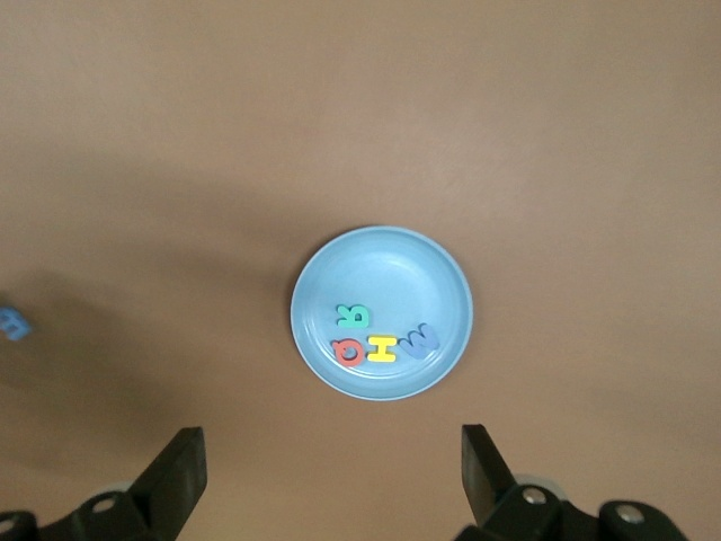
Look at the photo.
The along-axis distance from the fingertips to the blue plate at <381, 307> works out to 0.326 m.
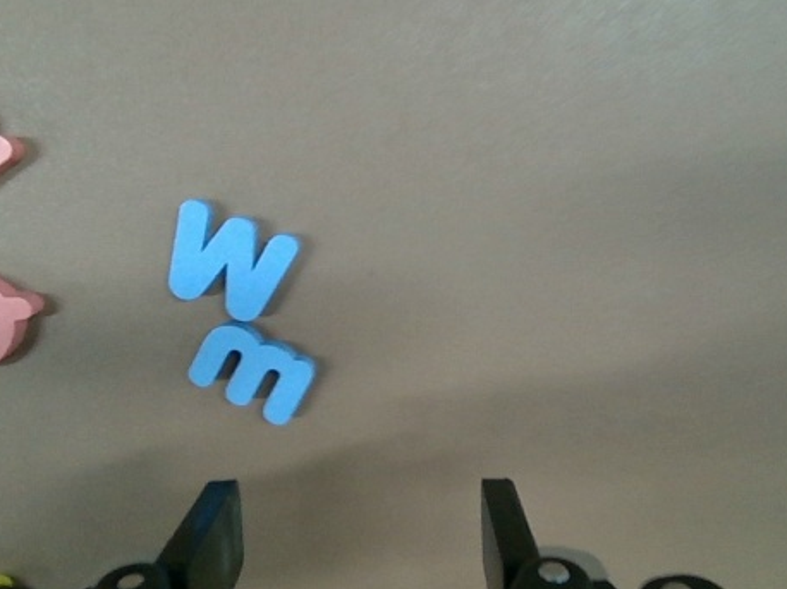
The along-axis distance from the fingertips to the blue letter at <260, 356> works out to 0.058 m.
